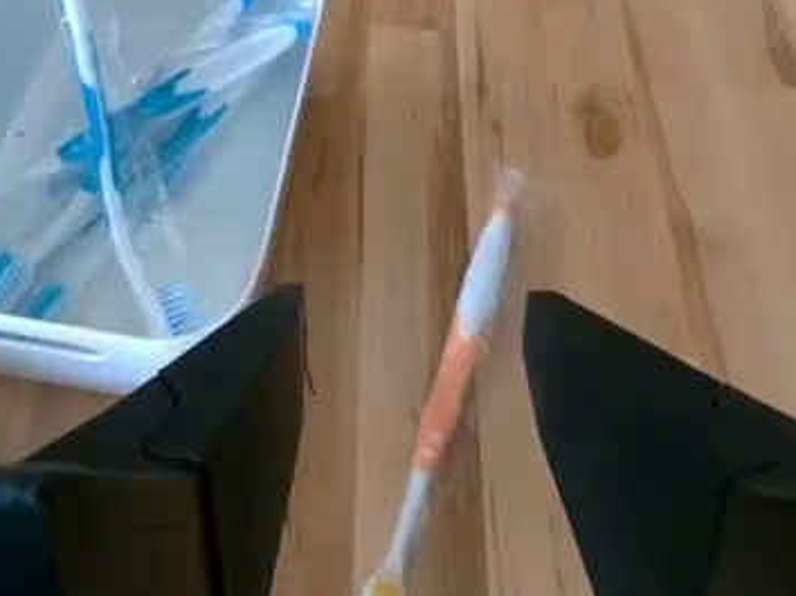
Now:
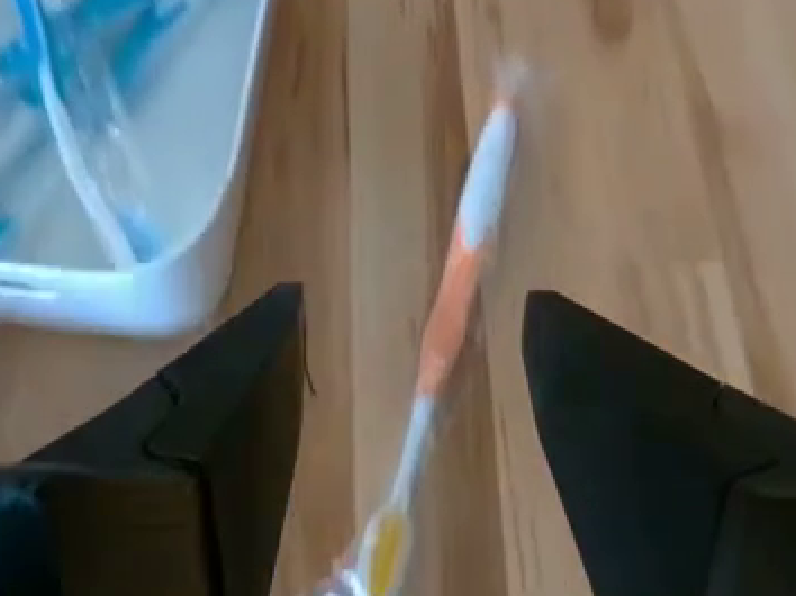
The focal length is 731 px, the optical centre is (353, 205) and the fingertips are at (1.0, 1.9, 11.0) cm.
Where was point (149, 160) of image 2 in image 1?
[187, 243]
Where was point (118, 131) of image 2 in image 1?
[161, 216]
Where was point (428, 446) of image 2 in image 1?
[422, 518]
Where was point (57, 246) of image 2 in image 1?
[101, 315]
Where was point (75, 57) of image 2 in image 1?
[129, 151]
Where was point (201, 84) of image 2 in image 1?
[234, 178]
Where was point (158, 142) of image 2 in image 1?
[195, 227]
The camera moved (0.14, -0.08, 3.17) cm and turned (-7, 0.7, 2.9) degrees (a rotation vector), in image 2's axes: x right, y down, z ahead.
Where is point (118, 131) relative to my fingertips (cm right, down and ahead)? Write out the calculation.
Same point in image 1: (161, 216)
Lens distortion: small
Without the rotation = (161, 216) rotated by (7, -0.7, -2.9) degrees = (149, 136)
Parallax in x = 149 - 118 = 31 px
Pixels from centre = 149 - 353 = -204 px
Depth = (focal length * move right - pixels from centre * move ahead) / parallax = (731 * 0.14 - (-204) * 3.17) / 31 = (102.34 - (-646.68)) / 31 = 749.02 / 31 = 24.2 cm
Right of the camera = (x - centre x) * depth / focal length = (118 - 353) * 24.2 / 731 = -7.8 cm
Down from the camera = (y - centre y) * depth / focal length = (131 - 205) * 24.2 / 731 = -2.4 cm
From the fingertips = (right, down, depth) - fingertips = (-7.8, -2.4, 24.2) - (1.0, 1.9, 11.0) = (-8.8, -4.3, 13.2) cm
Between the fingers? no
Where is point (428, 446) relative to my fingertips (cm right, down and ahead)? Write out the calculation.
Same point in image 1: (422, 518)
Lens distortion: small
Without the rotation = (422, 518) rotated by (7, -0.7, -2.9) degrees = (423, 413)
Parallax in y = 413 - 446 = -33 px
Pixels from centre = 413 - 205 = 208 px
Depth = (focal length * move down - pixels from centre * move ahead) / parallax = (731 * (-0.08) - 208 * 3.17) / (-33) = (-58.48 - 659.36) / (-33) = -717.84 / (-33) = 21.8 cm
Right of the camera = (x - centre x) * depth / focal length = (428 - 353) * 21.8 / 731 = 2.2 cm
Down from the camera = (y - centre y) * depth / focal length = (446 - 205) * 21.8 / 731 = 7.2 cm
From the fingertips = (right, down, depth) - fingertips = (2.2, 7.2, 21.8) - (1.0, 1.9, 11.0) = (1.2, 5.3, 10.8) cm
Between the fingers? no
